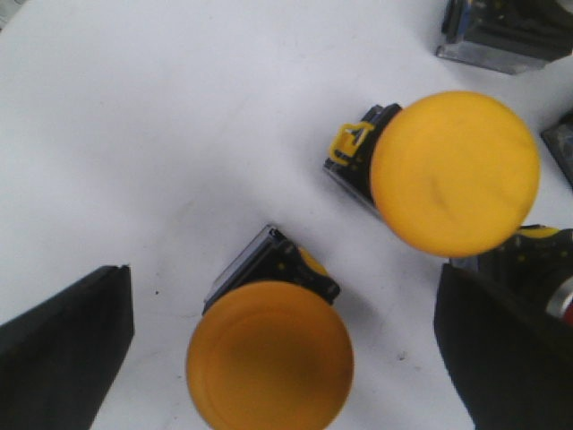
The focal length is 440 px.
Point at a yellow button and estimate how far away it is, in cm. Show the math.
Location: (454, 172)
Opposite edges: (434, 254), (475, 93)
Span in pixels = √((475 − 434)² + (254 − 93)²) = 166 px
Actual span ≈ 3.8 cm
Distance from the camera = focal length × actual span ÷ span in pixels = 440 × 3.8 ÷ 166 = 10.1 cm
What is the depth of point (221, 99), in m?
0.169
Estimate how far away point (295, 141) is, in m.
0.172
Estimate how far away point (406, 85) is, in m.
0.173
